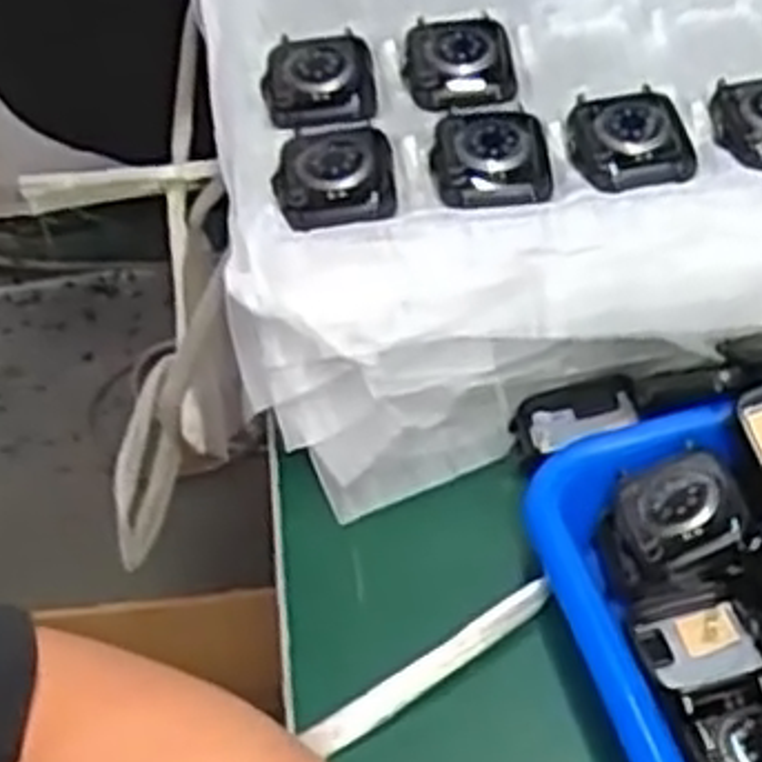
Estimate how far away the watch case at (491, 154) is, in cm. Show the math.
Edge pixels: (429, 161), (550, 161)
Physical size ≈ 4.0 cm
Apparent size = 550 - 429 = 121 px
Focal length ≈ 1280 px
Distance from the camera = focal length * physical size / apparent size = 1280 * 4.0 / 121 = 42.3 cm
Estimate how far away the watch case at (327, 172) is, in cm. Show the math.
Edge pixels: (272, 178), (395, 178)
Physical size ≈ 4.1 cm
Apparent size = 395 - 272 = 123 px
Distance from the camera = focal length * physical size / apparent size = 1280 * 4.1 / 123 = 42.7 cm
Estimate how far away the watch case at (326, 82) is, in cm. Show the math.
Edge pixels: (261, 82), (375, 83)
Physical size ≈ 4.0 cm
Apparent size = sqrt((375 - 261)^2 + (83 - 82)^2) = 114 px
Distance from the camera = focal length * physical size / apparent size = 1280 * 4.0 / 114 = 44.9 cm
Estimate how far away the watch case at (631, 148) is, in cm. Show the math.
Edge pixels: (566, 144), (692, 145)
Physical size ≈ 4.2 cm
Apparent size = sqrt((692 - 566)^2 + (145 - 144)^2) = 126 px
Distance from the camera = focal length * physical size / apparent size = 1280 * 4.2 / 126 = 42.7 cm
